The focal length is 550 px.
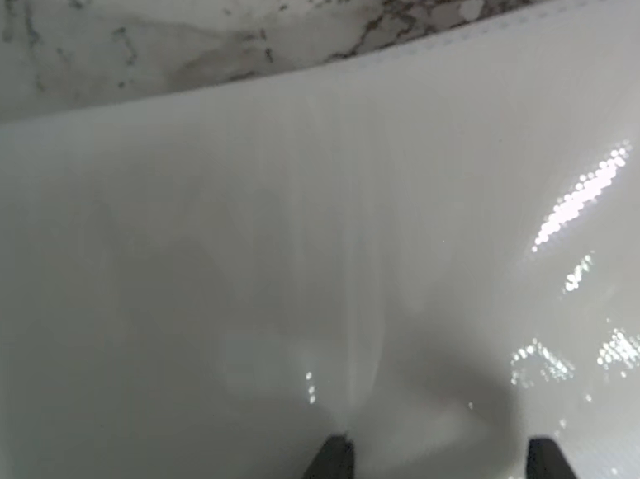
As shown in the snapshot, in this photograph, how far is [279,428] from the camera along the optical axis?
0.107 m

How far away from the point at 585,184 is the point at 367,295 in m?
0.045

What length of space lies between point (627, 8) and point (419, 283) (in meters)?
0.063

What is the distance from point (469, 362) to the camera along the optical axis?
10.2 cm

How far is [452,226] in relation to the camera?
3.90 inches

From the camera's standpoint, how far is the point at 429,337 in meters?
0.101

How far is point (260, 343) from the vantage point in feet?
0.344

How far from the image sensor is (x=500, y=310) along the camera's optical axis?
0.327 feet

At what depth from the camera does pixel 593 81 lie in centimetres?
9.4

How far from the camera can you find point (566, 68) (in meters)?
0.094

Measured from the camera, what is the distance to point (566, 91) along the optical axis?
0.311 feet

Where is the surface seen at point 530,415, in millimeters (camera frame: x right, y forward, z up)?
(40, 103, -30)

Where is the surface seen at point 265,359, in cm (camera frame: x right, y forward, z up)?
(-0.8, 10.5, -1.9)

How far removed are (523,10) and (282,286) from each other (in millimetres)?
65

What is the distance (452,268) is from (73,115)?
0.231 ft

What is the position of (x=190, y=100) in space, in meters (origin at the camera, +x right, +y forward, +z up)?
(-0.022, 0.101, 0.023)

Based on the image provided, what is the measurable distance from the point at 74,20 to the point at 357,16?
0.048 m
